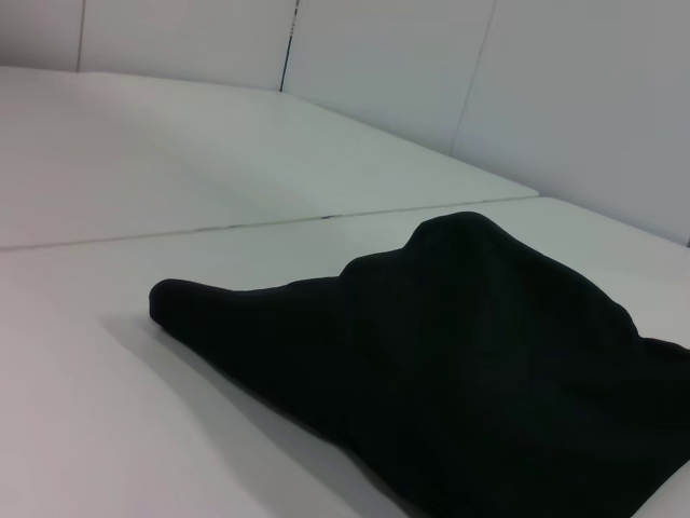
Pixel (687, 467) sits 34.1 cm from the camera.
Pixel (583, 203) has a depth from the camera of 92.4 cm.
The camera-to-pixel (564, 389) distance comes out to 36.0 cm.
